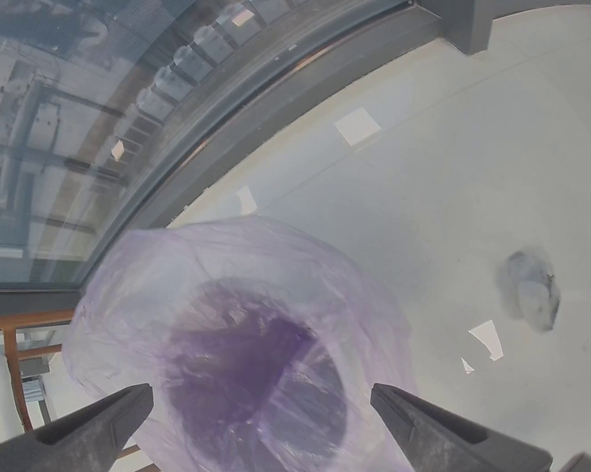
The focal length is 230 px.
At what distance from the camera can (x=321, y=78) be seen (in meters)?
0.414

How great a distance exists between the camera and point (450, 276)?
1.078 ft

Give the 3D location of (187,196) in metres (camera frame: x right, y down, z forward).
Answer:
(-0.258, -0.102, 0.526)

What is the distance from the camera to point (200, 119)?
473 millimetres

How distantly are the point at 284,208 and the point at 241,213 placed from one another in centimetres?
10.0

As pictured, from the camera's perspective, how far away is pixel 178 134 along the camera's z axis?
481 mm

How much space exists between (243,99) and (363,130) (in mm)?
259

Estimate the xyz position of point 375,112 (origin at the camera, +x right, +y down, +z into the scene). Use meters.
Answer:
(0.152, -0.232, 0.415)

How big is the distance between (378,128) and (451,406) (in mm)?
491

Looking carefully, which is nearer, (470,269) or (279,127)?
(470,269)

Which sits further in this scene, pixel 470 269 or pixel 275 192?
pixel 275 192

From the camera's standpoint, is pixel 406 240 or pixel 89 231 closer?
pixel 406 240

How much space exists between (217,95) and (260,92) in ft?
0.289

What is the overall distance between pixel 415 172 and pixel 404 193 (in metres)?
0.043

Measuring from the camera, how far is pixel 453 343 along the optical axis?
306 mm

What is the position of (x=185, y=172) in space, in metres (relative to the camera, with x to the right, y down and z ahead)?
(-0.248, -0.155, 0.498)

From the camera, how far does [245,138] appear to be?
468 millimetres

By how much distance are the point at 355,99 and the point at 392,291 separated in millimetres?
364

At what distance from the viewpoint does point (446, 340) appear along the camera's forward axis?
311 millimetres

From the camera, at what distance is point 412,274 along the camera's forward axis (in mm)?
351

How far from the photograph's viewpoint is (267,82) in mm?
453
